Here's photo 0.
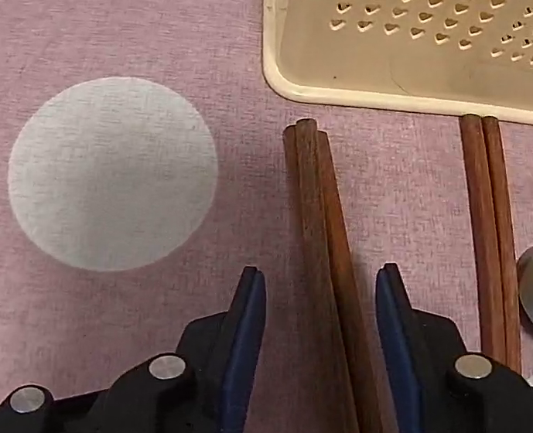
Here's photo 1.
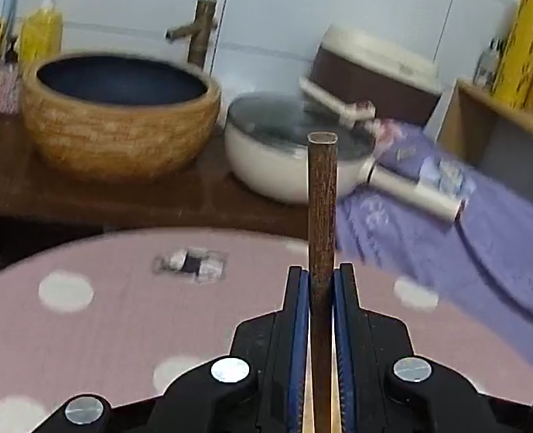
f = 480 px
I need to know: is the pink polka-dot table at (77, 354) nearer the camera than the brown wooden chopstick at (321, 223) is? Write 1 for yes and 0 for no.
0
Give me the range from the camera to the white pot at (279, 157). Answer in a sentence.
Its depth is about 77.1 cm.
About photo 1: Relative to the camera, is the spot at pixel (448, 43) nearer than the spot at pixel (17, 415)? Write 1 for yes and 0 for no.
0
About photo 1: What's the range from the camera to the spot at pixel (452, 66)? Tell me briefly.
About 122.7 cm.
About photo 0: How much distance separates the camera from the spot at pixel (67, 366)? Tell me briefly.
Roughly 12.3 cm from the viewpoint.
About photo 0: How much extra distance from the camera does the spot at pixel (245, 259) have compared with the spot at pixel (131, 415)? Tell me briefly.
Around 7.3 cm deeper.
